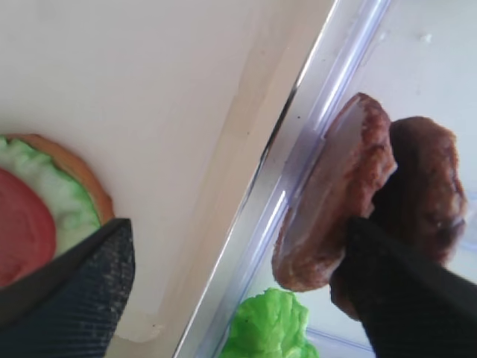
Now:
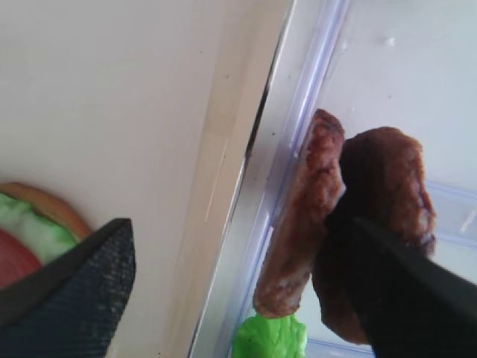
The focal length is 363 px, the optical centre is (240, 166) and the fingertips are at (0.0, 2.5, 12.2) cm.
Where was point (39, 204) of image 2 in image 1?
[58, 158]
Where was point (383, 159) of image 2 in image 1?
[417, 146]
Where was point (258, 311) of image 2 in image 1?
[287, 282]
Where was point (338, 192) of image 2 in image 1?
[390, 169]
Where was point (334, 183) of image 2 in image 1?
[388, 160]
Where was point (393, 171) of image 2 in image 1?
[428, 157]
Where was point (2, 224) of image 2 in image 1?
[20, 174]
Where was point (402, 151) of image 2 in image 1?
[436, 139]
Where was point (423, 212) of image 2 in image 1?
[456, 197]
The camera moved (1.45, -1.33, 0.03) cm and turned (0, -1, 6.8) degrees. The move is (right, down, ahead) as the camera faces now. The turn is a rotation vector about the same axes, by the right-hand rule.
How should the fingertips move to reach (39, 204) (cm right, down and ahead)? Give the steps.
Same point in image 1: (58, 158)
Lens distortion: small
Corrected for the turn = (58, 158) rotated by (0, 1, -6.8) degrees = (66, 179)
Disparity in x = 66 - 39 = 27 px
Pixels from centre = 66 - 240 = -174 px
Depth = (focal length · move right - pixels from centre · move ahead) / disparity = (363 · 1.45 - (-174) · 0.03) / 27 = (526.35 - (-5.22)) / 27 = 531.57 / 27 = 19.7 cm
Right of the camera = (x - centre x) · depth / focal length = (39 - 240) · 19.7 / 363 = -10.9 cm
Down from the camera = (y - centre y) · depth / focal length = (204 - 166) · 19.7 / 363 = 2.1 cm
From the fingertips = (right, down, depth) - fingertips = (-10.9, 2.1, 19.7) - (0.0, 2.5, 12.2) = (-10.9, -0.4, 7.5) cm
Would the fingertips close on that exact spot? no
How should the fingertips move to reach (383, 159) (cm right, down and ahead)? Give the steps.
Same point in image 1: (417, 146)
Lens distortion: small
Corrected for the turn = (417, 146) rotated by (0, 1, -6.8) degrees = (421, 124)
Disparity in x = 421 - 383 = 38 px
Pixels from centre = 421 - 240 = 181 px
Depth = (focal length · move right - pixels from centre · move ahead) / disparity = (363 · 1.45 - 181 · 0.03) / 38 = (526.35 - 5.43) / 38 = 520.92 / 38 = 13.7 cm
Right of the camera = (x - centre x) · depth / focal length = (383 - 240) · 13.7 / 363 = 5.4 cm
Down from the camera = (y - centre y) · depth / focal length = (159 - 166) · 13.7 / 363 = -0.3 cm
From the fingertips = (right, down, depth) - fingertips = (5.4, -0.3, 13.7) - (0.0, 2.5, 12.2) = (5.4, -2.8, 1.5) cm
Would the fingertips close on that exact spot? no
